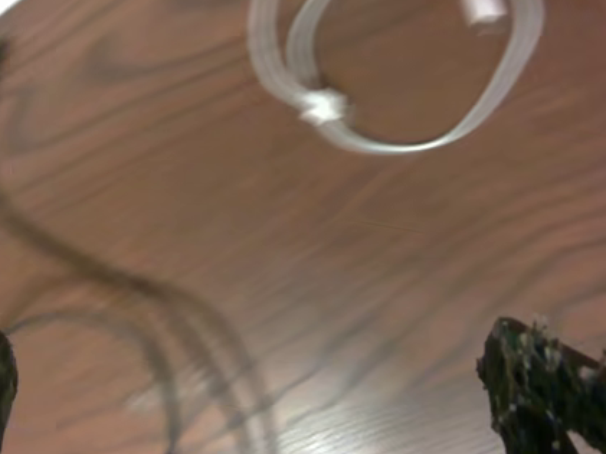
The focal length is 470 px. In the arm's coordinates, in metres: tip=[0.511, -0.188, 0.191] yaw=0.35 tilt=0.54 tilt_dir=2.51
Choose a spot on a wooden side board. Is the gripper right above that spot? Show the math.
Wooden side board: at (360, 258)
Going straight down, the gripper lands at: (341, 265)
Offset right in the picture ≈ 0.010 m
Offset up in the picture ≈ 0.005 m
Picture right, in the arm's axes = (cos(yaw), sin(yaw)) = (cos(0.35), sin(0.35)) = (0.939, 0.343)
Picture up, in the arm's axes = (-sin(yaw), cos(yaw)) = (-0.343, 0.939)
Move = offset right × picture right + offset up × picture up = 0.010 × (0.939, 0.343) + 0.005 × (-0.343, 0.939) = (0.008, 0.008) m
New position = tip + move = (0.511, -0.188) + (0.008, 0.008) = (0.519, -0.180) m
Length of the move = √(0.008² + 0.008²) = 0.011 m
Lined up (within 0.02 m)? 0.011 < 0.02, so yes
